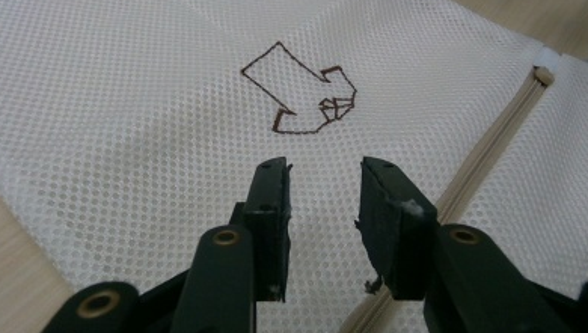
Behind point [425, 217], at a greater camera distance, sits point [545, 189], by eleven centimetres.
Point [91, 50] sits nineteen centimetres from the camera.
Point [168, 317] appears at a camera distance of six centimetres.
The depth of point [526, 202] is seventeen centimetres.
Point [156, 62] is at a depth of nineteen centimetres.
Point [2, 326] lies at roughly thirteen centimetres from the camera.
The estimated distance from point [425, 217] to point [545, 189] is sixteen centimetres.
